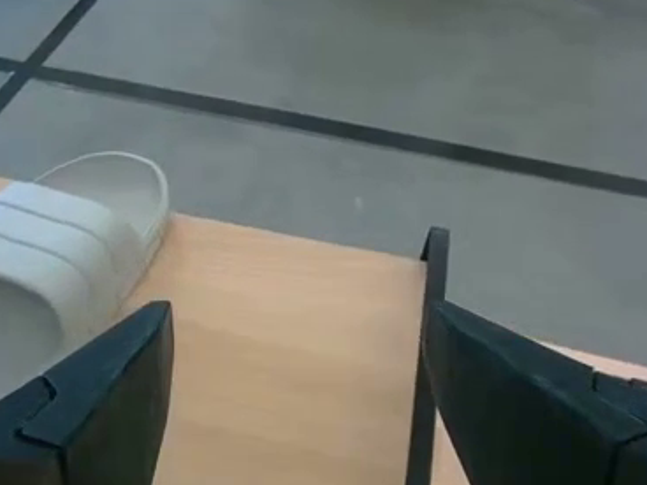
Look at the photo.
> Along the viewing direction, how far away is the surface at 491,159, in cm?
189.8 cm
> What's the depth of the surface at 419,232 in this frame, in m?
1.701 m
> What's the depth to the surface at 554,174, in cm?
187.7 cm
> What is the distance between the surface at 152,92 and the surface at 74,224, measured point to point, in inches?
70.8 in
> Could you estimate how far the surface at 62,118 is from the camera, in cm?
185.7 cm
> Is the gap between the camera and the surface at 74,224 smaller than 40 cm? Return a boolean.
true
